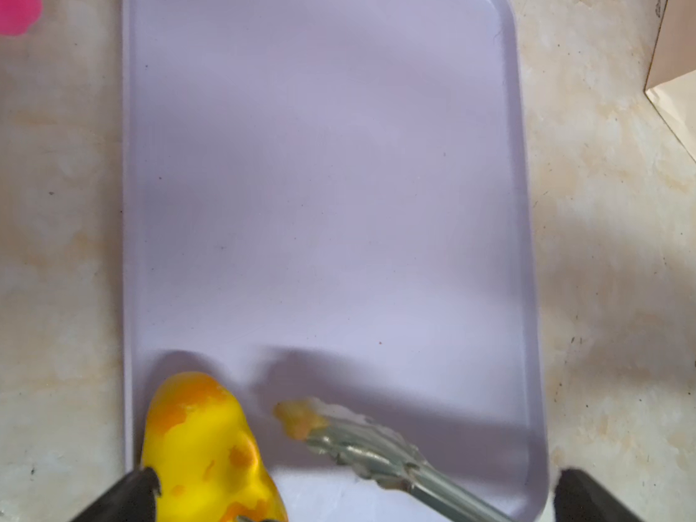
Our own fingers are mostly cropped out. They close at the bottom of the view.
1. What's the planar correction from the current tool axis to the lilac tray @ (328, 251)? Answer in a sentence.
The in-plane displacement from the gripper axis to the lilac tray @ (328, 251) amounts to 0.013 m to the left and 0.021 m down.
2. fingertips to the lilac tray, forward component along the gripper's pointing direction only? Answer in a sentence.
The remaining forward travel before the fingers are even with the lilac tray is 0.159 m.
